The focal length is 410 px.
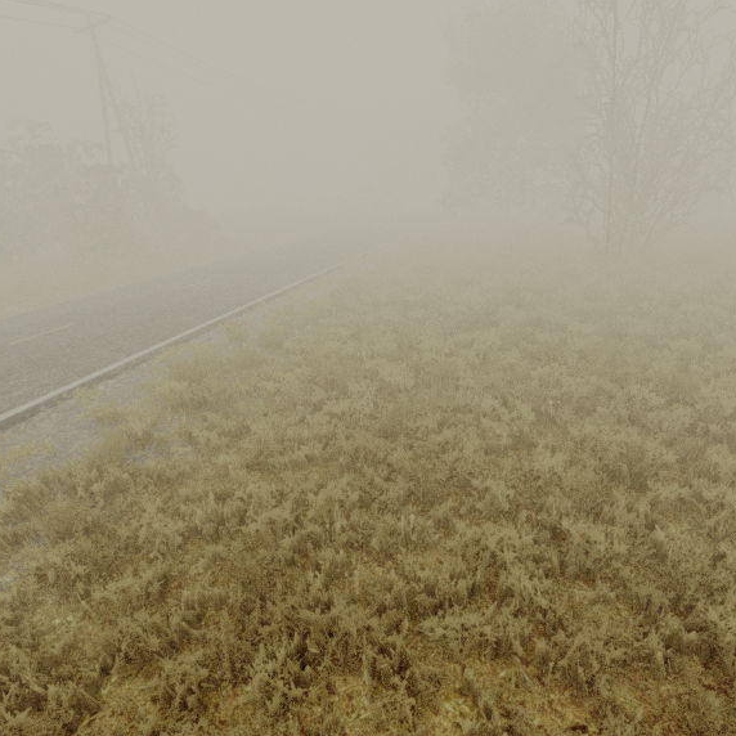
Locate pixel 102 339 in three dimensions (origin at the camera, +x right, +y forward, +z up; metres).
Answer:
(-6.79, 10.75, 0.73)

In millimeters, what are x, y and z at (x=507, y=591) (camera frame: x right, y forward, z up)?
(1356, 3906, -2164)

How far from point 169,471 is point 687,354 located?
32.2ft

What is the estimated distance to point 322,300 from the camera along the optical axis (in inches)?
475

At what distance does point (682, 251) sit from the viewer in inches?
742

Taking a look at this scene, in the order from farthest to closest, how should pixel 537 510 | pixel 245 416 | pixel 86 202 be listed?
pixel 86 202
pixel 245 416
pixel 537 510

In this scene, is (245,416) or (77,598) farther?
(245,416)

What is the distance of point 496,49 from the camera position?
26.7m

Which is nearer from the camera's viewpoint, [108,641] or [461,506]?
[108,641]

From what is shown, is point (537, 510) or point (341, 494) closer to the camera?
point (341, 494)

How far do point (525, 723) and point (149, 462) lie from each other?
16.8ft

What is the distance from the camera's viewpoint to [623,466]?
5.14 meters

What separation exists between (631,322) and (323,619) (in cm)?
987

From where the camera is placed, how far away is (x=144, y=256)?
22.9 m

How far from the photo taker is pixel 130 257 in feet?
79.7

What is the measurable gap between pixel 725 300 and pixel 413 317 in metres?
8.31

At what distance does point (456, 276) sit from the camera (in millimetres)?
16078

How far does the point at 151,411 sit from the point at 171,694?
493 cm

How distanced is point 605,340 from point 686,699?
7.65 meters

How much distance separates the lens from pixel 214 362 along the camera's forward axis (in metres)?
9.46

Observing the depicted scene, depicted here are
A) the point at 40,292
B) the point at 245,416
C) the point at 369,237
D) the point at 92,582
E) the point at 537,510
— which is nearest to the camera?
the point at 92,582

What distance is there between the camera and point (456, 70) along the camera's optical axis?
28.7 metres

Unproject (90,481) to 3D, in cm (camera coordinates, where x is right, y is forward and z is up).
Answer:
(-365, 549, -151)
